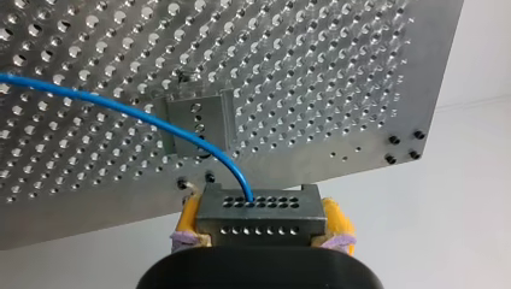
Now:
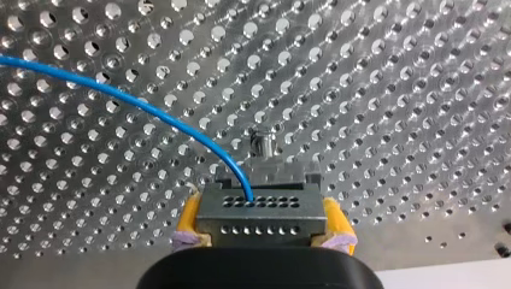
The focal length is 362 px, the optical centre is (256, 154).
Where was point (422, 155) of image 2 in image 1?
[320, 85]
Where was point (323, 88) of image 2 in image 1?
[235, 31]
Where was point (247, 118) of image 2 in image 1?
[173, 60]
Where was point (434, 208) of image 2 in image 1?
[334, 129]
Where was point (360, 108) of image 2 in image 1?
[267, 48]
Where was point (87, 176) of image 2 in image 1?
[30, 124]
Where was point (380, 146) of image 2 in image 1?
[286, 79]
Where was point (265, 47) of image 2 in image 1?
out of view
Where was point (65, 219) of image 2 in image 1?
[13, 167]
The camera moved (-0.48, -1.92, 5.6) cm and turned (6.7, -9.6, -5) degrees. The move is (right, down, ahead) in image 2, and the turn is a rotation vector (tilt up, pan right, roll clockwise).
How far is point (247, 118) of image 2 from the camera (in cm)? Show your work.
Same point in image 1: (173, 60)
Lens distortion: small
With the camera's turn undone = (173, 60) rotated by (-6.7, 9.6, 5) degrees = (242, 102)
Parallax in y = 102 - 118 = -16 px
Pixels from centre = 102 - 154 = -52 px
Depth = (focal length * move down - pixels from centre * move ahead) / parallax = (362 * (-1.92) - (-52) * 5.6) / (-16) = (-695.04 - (-291.2)) / (-16) = -403.84 / (-16) = 25.2 cm
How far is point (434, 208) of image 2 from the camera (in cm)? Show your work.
Same point in image 1: (334, 129)
Lens distortion: small
With the camera's turn undone = (334, 129) rotated by (-6.7, 9.6, 5) degrees = (401, 181)
Parallax in x = 401 - 434 = -33 px
Pixels from centre = 401 - 256 = 145 px
Depth = (focal length * move right - pixels from centre * move ahead) / parallax = (362 * (-0.48) - 145 * 5.6) / (-33) = (-173.76 - 812) / (-33) = -985.76 / (-33) = 29.9 cm
